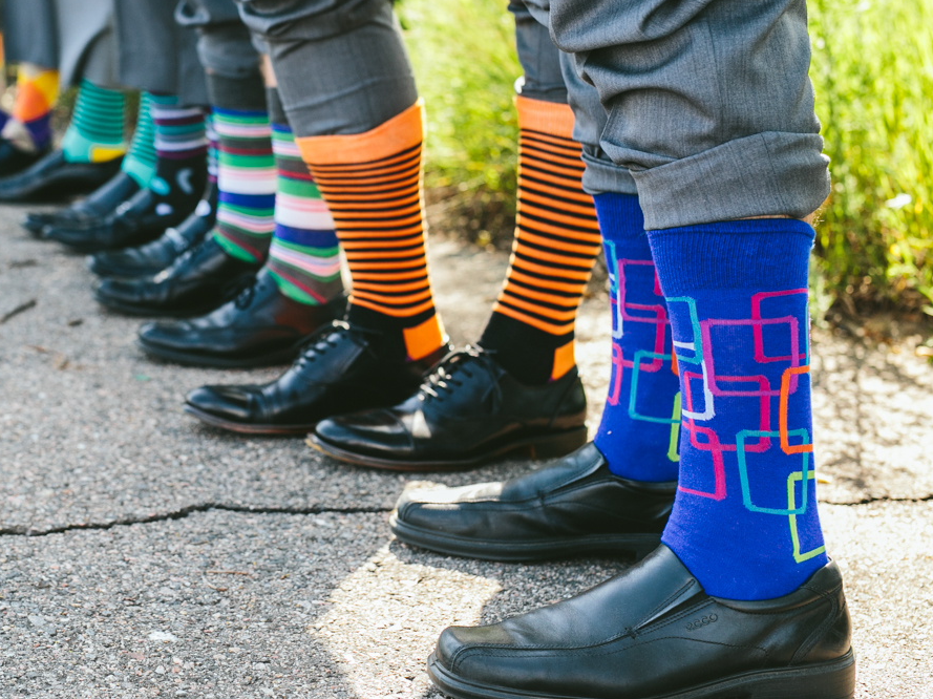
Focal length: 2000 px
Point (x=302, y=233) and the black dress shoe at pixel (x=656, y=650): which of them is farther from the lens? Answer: point (x=302, y=233)
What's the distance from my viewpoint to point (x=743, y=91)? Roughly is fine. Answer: about 1.3m
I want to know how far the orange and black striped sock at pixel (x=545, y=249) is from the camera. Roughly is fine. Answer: about 1.7m
